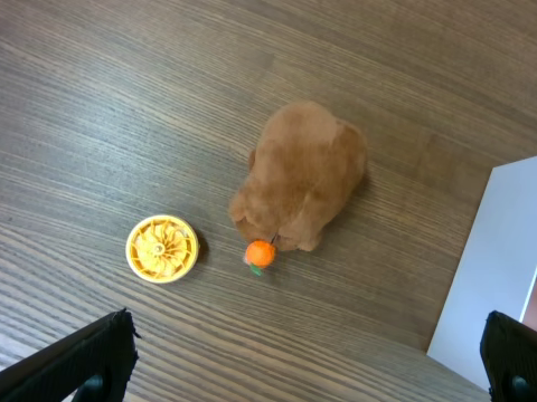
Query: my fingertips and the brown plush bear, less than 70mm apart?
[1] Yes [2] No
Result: [2] No
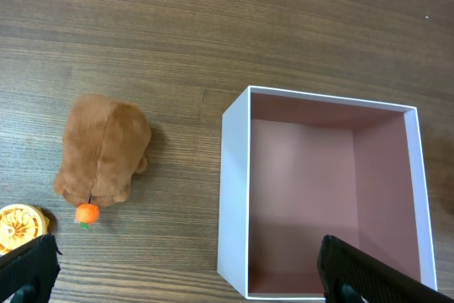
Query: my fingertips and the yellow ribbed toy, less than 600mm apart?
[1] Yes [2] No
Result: [1] Yes
